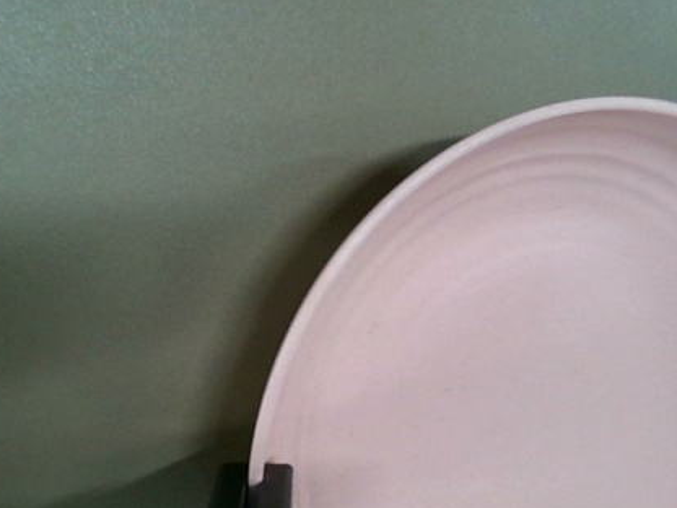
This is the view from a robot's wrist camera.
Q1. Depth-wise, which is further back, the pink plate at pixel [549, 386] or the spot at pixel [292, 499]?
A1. the pink plate at pixel [549, 386]

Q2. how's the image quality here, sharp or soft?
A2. A bit soft and grainy

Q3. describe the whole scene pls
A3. A pale pink round plate with a raised rim fills the lower right and runs out of frame. It is over a plain grey-green surface, with a dark shadow along its left side. Dark gripper tips show at the bottom edge, one on each side of the plate's rim.

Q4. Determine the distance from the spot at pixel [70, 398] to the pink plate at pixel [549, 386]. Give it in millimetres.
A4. around 136 mm

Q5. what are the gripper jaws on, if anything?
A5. The rim of the pink plate

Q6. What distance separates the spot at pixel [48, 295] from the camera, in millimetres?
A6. around 138 mm

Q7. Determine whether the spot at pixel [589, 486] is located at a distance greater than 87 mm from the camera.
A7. yes

